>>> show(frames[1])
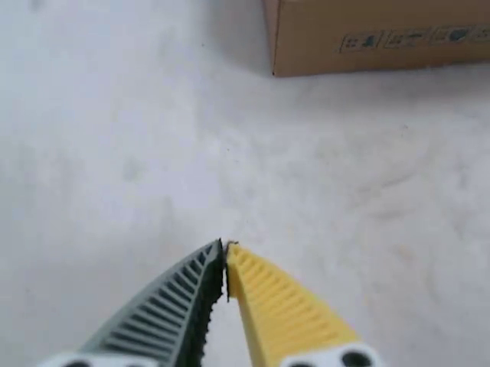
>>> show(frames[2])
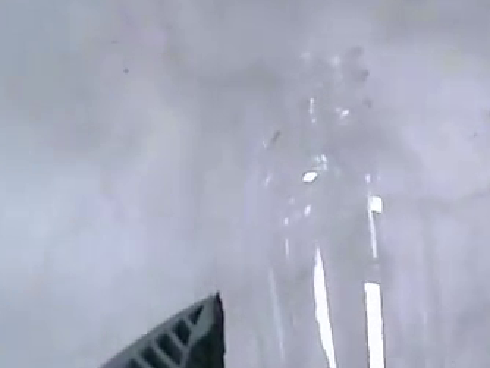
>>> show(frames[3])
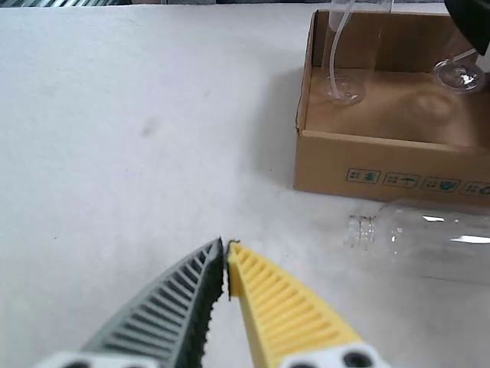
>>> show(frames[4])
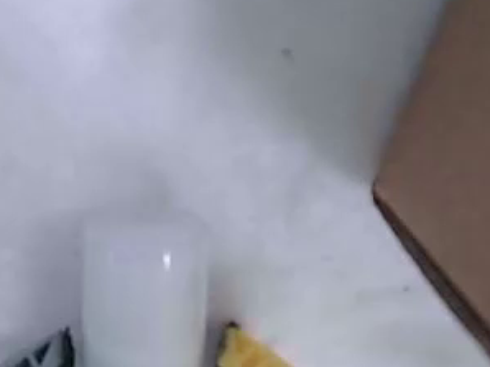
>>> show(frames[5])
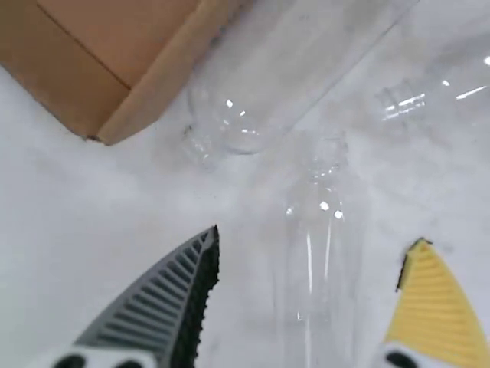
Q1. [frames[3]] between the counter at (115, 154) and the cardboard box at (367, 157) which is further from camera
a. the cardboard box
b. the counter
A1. b

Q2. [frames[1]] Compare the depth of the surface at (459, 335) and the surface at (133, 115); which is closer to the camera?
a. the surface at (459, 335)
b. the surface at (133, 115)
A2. a

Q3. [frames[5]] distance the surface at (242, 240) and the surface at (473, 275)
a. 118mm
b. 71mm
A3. a

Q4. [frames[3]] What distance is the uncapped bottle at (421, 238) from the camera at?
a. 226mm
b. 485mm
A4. a

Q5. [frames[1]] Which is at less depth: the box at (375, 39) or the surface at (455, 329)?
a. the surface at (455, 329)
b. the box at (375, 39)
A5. a

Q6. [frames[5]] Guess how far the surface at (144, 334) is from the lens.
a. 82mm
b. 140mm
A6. a

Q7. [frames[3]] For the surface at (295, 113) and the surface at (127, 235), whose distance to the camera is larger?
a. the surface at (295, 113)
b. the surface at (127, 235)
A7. a

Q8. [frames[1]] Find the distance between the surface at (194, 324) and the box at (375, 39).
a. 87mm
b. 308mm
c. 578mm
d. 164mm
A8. d

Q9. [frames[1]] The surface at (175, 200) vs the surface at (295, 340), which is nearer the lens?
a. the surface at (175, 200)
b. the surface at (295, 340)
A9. b

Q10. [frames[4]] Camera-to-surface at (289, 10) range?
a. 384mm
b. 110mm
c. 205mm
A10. b

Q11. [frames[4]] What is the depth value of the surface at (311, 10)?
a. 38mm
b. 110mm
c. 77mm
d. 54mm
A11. b

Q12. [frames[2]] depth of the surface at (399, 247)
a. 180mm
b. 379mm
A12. a

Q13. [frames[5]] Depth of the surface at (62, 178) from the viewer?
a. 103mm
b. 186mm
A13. b

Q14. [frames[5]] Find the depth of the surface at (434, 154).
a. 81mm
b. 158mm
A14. b

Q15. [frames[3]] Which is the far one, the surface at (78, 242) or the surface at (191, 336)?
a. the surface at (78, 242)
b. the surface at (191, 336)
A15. a

